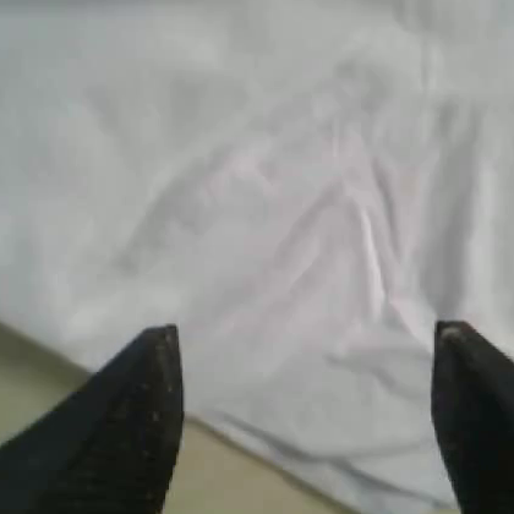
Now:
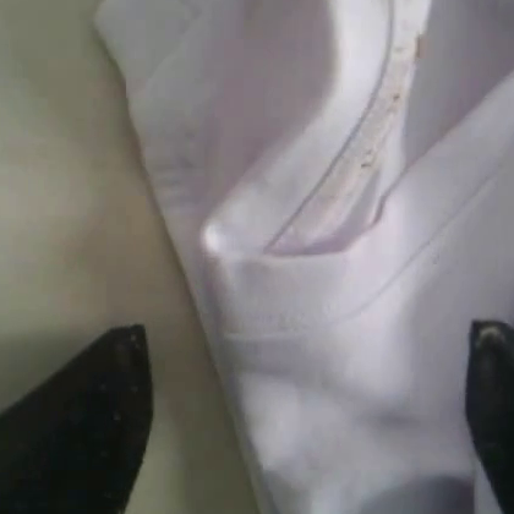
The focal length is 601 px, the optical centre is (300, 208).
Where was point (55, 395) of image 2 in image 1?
on the gripper
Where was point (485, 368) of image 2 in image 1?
on the gripper
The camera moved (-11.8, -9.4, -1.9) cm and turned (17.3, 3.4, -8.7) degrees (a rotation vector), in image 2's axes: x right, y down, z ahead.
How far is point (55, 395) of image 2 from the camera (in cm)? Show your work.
Match in image 1: it moves with the camera, so can't triangulate
Depth by eye ≈ 8.9 cm
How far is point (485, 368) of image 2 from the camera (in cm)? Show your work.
Match in image 1: it moves with the camera, so can't triangulate
Depth by eye ≈ 10.8 cm
